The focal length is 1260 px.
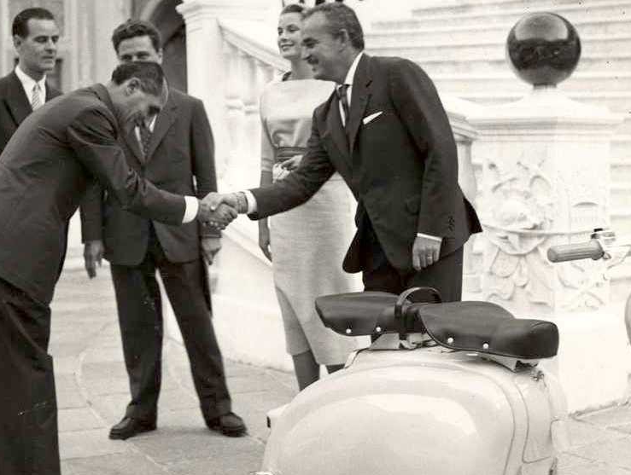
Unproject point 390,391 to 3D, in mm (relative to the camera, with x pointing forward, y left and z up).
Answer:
(3336, -198, -406)

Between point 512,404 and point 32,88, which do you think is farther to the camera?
point 32,88

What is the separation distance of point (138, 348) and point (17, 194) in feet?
5.04

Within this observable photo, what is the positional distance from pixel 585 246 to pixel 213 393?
9.79 ft

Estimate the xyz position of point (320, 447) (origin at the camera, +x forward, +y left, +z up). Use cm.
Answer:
(347, -1, -58)

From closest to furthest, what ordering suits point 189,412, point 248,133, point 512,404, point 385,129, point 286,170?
point 512,404 → point 385,129 → point 286,170 → point 189,412 → point 248,133

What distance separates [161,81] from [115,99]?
18cm

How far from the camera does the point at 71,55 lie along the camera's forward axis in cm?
2049

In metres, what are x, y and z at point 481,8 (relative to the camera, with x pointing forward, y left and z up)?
(10.39, -1.37, 1.89)

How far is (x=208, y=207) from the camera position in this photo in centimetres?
492

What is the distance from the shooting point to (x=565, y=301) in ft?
19.0

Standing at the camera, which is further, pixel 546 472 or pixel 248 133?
pixel 248 133

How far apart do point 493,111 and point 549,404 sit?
109 inches

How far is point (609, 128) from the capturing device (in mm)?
5773

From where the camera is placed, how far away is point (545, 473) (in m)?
3.28

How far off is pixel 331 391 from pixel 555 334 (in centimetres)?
67

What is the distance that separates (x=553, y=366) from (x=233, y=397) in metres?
1.68

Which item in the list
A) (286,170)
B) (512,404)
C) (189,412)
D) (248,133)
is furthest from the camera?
(248,133)

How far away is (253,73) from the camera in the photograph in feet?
24.3

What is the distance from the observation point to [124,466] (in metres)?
5.16

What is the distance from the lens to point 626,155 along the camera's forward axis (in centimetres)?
776

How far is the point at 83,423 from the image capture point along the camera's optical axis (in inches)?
234

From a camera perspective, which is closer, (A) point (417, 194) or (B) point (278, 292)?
(A) point (417, 194)
